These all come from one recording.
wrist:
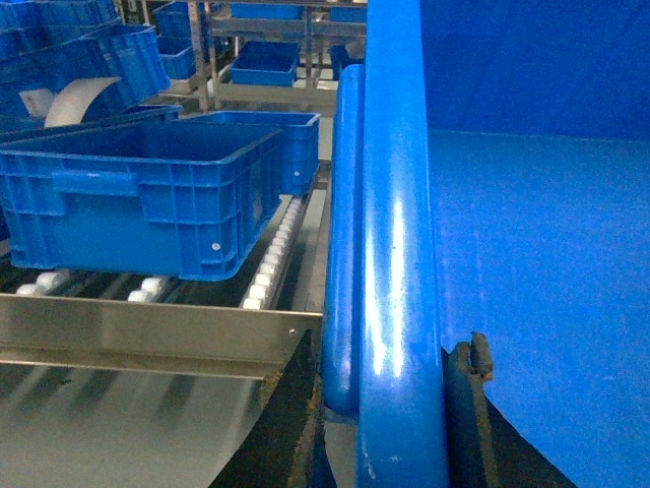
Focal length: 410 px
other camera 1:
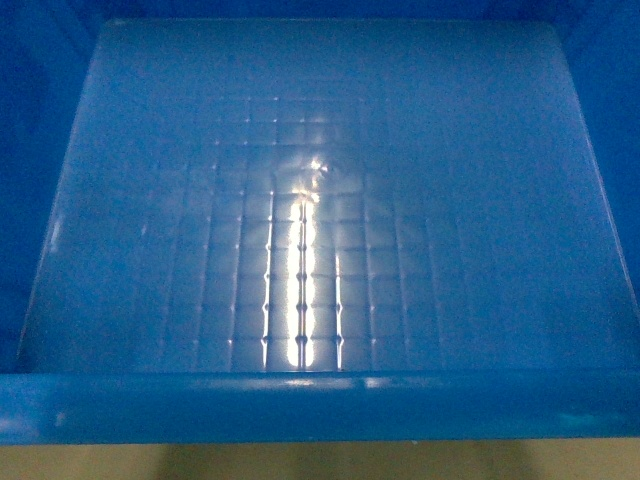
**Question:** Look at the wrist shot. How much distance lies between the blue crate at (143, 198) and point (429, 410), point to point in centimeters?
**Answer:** roughly 55.2 centimetres

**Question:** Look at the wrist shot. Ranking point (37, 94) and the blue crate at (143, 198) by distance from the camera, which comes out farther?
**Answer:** I think point (37, 94).

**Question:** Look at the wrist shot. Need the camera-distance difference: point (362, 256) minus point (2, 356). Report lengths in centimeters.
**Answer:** Approximately -45.0 centimetres.

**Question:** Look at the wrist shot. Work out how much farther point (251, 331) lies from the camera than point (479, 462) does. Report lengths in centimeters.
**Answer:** I'd say 45.3 centimetres.

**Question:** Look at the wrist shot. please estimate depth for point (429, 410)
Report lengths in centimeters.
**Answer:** Depth: 7.3 centimetres.

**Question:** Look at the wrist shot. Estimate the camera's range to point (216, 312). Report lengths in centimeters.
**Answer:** Roughly 50.2 centimetres.

